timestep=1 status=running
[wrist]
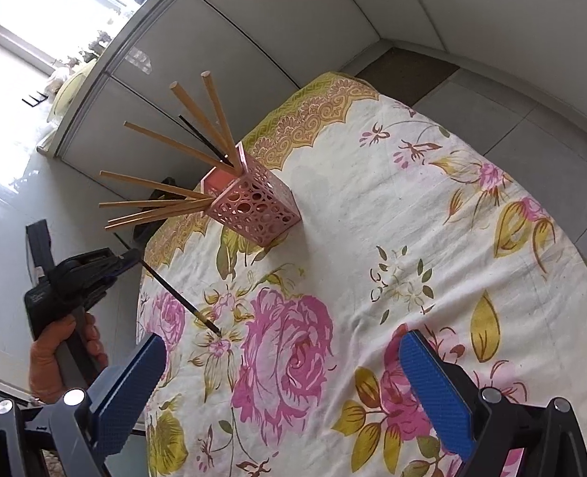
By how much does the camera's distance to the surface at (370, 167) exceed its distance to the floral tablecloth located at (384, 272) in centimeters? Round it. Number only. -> 7
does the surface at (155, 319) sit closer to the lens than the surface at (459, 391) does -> No
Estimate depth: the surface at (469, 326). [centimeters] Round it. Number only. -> 18
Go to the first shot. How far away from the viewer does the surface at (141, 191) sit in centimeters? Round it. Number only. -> 109
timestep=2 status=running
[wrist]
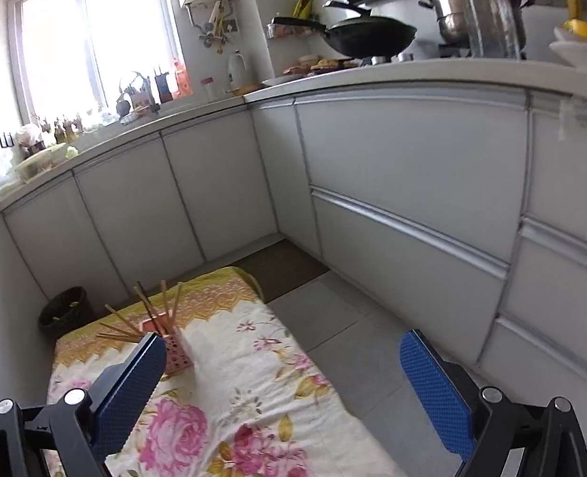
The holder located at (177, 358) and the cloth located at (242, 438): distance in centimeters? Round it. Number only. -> 22
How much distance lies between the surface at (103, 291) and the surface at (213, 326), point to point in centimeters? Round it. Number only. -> 85
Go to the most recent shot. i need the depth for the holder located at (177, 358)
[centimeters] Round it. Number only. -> 52
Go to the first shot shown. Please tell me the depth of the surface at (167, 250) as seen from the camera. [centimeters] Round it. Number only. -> 59
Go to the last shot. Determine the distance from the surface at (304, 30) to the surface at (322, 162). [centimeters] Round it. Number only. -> 97
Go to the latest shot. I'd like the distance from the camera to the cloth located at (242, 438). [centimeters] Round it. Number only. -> 38
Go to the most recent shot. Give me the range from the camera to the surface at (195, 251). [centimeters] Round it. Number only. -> 132
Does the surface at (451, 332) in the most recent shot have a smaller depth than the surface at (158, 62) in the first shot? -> Yes
